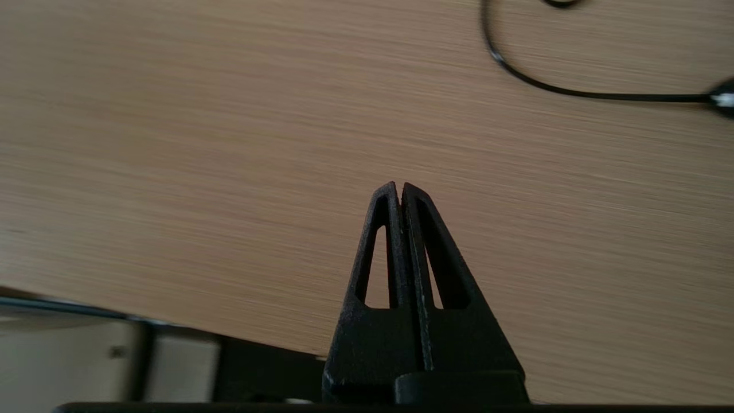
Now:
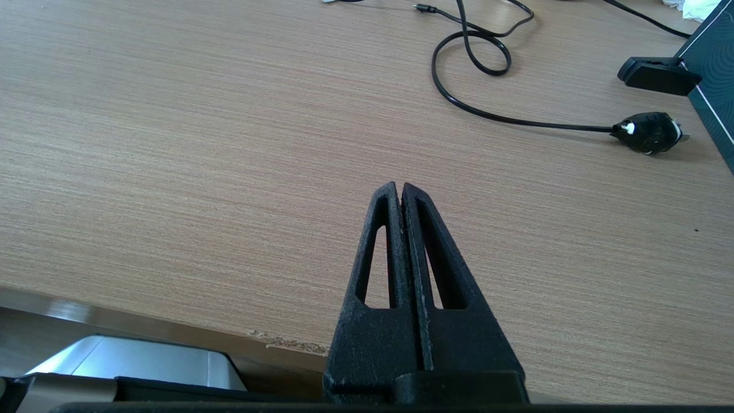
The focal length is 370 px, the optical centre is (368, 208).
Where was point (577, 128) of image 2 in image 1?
[657, 91]
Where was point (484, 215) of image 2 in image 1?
[521, 225]
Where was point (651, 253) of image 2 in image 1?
[702, 265]
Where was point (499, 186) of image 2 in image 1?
[544, 185]
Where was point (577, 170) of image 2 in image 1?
[642, 155]
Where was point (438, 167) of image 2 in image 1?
[478, 164]
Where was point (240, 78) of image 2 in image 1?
[260, 56]
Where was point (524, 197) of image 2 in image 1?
[570, 198]
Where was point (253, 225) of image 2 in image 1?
[295, 248]
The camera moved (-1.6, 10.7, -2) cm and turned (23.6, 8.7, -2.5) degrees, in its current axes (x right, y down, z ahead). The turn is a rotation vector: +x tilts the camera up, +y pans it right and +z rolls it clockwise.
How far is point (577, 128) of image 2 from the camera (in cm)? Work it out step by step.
In image 1: (657, 91)
Lens distortion: small
Without the rotation = (657, 91) rotated by (-23.6, -8.7, 2.5) degrees = (569, 261)
Disparity in y = 261 - 128 = 133 px
Pixels from centre = 261 - 208 = 53 px
Depth = (focal length · move down - pixels from centre · move ahead) / disparity = (370 · 10.7 - 53 · (-2)) / 133 = (3959 - (-106)) / 133 = 4065 / 133 = 30.6 cm
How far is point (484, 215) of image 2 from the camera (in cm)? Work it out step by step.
In image 1: (521, 225)
Lens distortion: small
Without the rotation = (521, 225) rotated by (-23.6, -8.7, 2.5) degrees = (467, 391)
Disparity in y = 391 - 215 = 176 px
Pixels from centre = 391 - 208 = 183 px
Depth = (focal length · move down - pixels from centre · move ahead) / disparity = (370 · 10.7 - 183 · (-2)) / 176 = (3959 - (-366)) / 176 = 4325 / 176 = 24.6 cm
